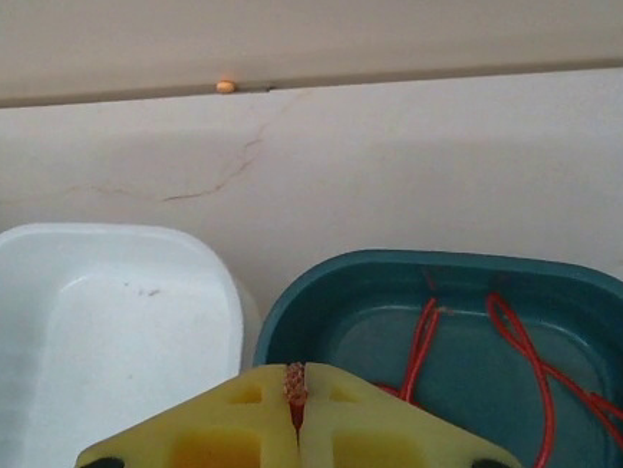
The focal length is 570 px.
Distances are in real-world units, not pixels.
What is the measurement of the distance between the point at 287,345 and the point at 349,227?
83 millimetres

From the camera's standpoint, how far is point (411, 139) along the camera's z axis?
12.24 inches

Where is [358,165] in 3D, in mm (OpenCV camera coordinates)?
(26, -38, 314)

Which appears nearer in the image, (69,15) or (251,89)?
(69,15)

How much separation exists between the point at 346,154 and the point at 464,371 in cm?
12.9

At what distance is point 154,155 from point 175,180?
0.078 feet

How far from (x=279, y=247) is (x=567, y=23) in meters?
0.187

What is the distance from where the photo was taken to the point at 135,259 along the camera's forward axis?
0.309 meters

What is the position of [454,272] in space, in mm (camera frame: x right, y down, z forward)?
(58, 15, 234)

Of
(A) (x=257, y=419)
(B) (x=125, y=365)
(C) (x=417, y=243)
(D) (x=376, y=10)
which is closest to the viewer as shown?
(A) (x=257, y=419)

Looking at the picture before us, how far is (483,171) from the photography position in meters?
0.297

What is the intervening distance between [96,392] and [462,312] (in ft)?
0.670

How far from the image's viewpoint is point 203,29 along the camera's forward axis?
0.298 m

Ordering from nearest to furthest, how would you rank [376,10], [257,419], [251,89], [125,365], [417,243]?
1. [257,419]
2. [376,10]
3. [417,243]
4. [125,365]
5. [251,89]

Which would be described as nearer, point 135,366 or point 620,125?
point 620,125

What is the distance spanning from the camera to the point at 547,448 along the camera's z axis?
0.257 m

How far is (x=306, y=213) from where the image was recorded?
1.034ft

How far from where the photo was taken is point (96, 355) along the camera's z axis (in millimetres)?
323

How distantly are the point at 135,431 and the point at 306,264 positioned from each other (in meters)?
0.237

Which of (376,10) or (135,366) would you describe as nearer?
(376,10)

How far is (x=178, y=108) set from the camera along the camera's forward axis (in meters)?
0.352

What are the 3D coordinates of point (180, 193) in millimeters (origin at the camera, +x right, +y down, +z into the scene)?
(-79, -25, 337)

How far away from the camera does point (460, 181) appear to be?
299 mm
